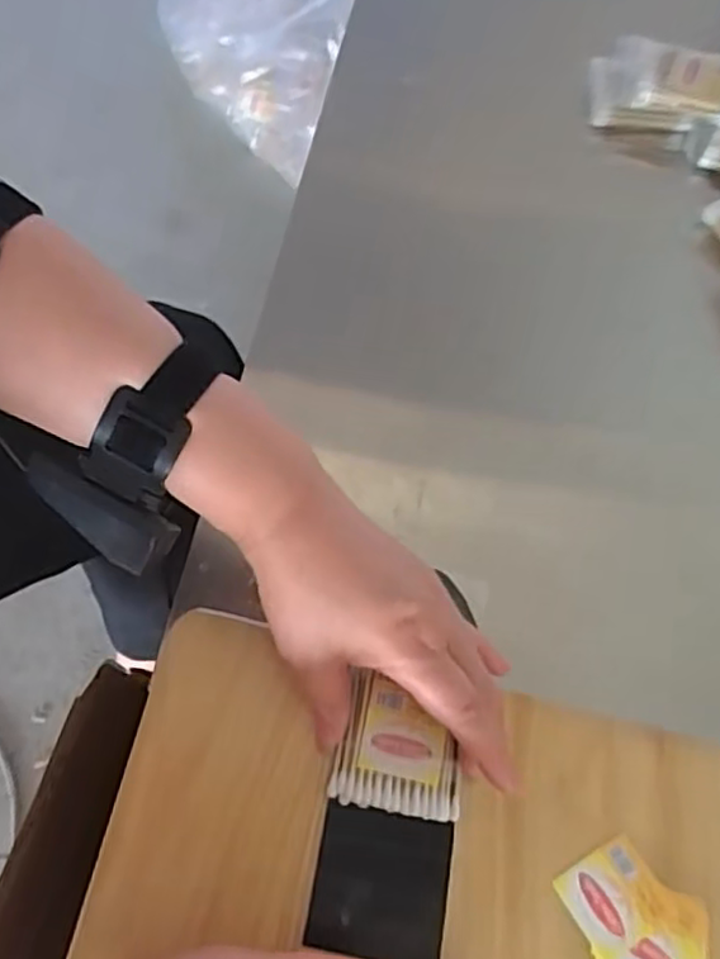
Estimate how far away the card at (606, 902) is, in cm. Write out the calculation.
Opposite edges: (578, 860), (635, 945)
Real size ≈ 4.8 cm
Apparent size = sqrt((635 - 578)^2 + (945 - 860)^2) = 102 px
Focal length ≈ 800 px
Distance = focal length * real size / apparent size = 800 * 4.8 / 102 = 37.6 cm
